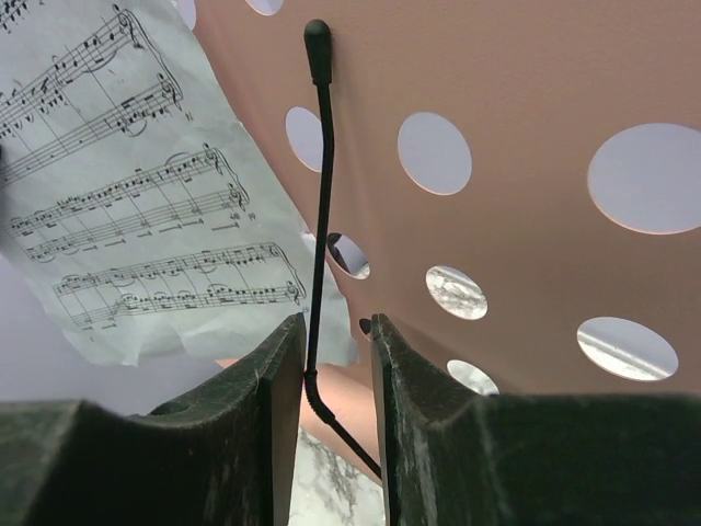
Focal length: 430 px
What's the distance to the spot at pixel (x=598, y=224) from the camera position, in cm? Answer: 8.2 cm or so.
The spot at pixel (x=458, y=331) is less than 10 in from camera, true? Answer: yep
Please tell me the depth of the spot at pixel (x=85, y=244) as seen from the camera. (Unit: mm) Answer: Maybe 210 mm.
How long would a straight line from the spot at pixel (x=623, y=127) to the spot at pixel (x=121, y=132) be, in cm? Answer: Close to 16.4 cm.
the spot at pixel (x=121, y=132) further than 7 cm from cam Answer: yep
